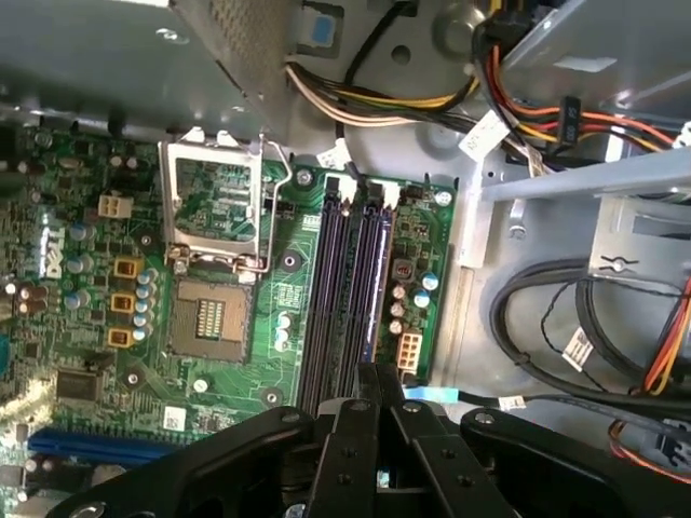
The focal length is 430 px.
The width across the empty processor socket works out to 0.041 m.
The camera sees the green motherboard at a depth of 0.225 m.
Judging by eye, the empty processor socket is 0.224 m from the camera.
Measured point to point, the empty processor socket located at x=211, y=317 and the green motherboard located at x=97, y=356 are 0.065 m apart.
